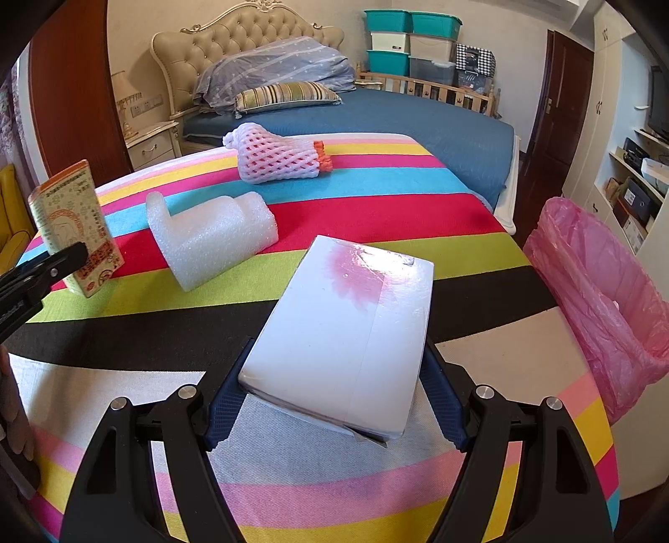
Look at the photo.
The estimated depth of the spot at <376, 146> from the camera is 13.1 inches.
The estimated depth of the spot at <410, 98> from the camera is 60.8 inches.
The estimated depth of the spot at <491, 261> from the camera is 7.2 inches.
